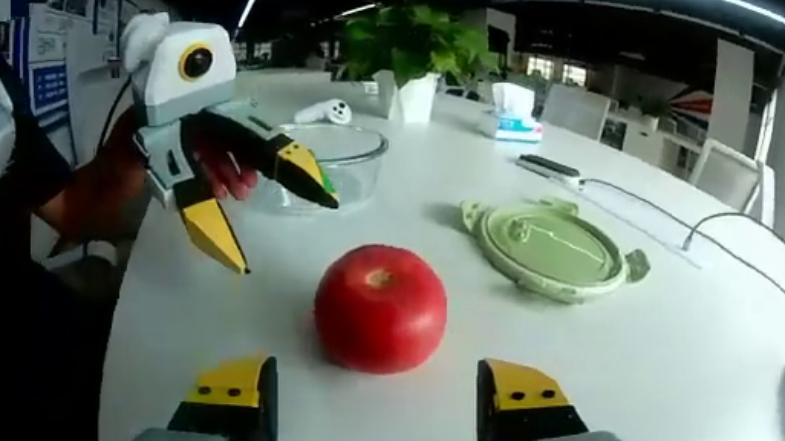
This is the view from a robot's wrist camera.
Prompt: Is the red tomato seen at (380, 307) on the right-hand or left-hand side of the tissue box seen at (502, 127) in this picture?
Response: left

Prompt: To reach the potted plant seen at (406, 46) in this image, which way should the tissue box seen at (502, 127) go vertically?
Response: up

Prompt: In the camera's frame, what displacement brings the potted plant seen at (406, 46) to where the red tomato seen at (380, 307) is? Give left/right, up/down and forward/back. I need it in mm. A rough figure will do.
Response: left: 57, down: 408 and back: 510

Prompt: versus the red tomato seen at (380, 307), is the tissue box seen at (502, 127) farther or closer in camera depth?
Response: farther

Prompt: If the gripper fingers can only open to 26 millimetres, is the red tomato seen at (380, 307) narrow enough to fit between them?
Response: nope

